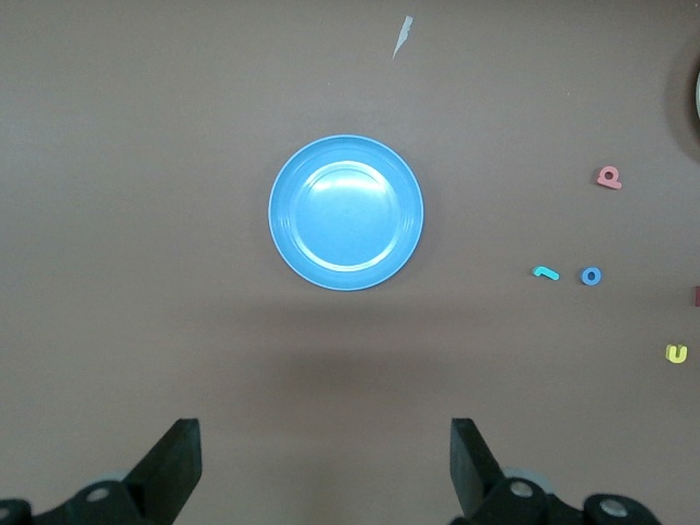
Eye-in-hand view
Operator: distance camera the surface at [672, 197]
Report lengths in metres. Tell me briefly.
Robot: The camera is separated from the surface at [672, 197] by 0.554 m.
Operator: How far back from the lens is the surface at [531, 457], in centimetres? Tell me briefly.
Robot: Measured from the camera, the surface at [531, 457] is 60.0 cm away.
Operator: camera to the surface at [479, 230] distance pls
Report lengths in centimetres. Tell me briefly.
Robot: From where the picture was taken, the surface at [479, 230] is about 56.3 cm away.
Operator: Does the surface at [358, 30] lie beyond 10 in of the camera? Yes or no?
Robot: yes
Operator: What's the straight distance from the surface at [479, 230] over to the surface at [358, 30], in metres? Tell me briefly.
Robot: Straight-line distance, the surface at [479, 230] to the surface at [358, 30]: 0.300 m.
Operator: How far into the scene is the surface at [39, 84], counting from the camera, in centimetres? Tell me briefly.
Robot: Seen from the camera, the surface at [39, 84] lies at a depth of 54.7 cm.
